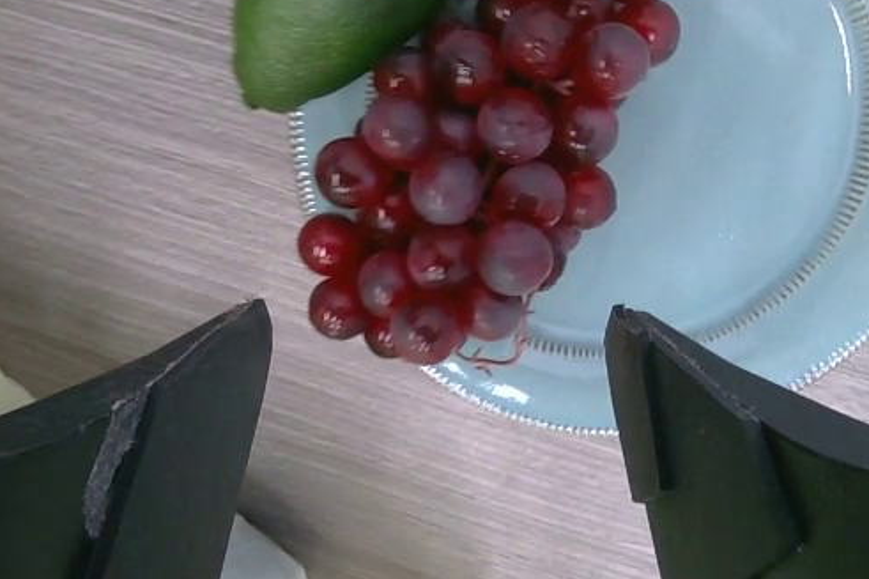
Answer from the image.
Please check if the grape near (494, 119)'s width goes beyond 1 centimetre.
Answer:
Yes.
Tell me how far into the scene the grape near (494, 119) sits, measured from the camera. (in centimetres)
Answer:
Looks like 18.8 centimetres.
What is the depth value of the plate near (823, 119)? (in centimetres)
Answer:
Roughly 22.1 centimetres from the viewpoint.
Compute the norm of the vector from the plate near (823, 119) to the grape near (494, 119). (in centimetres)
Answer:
Approximately 11.3 centimetres.
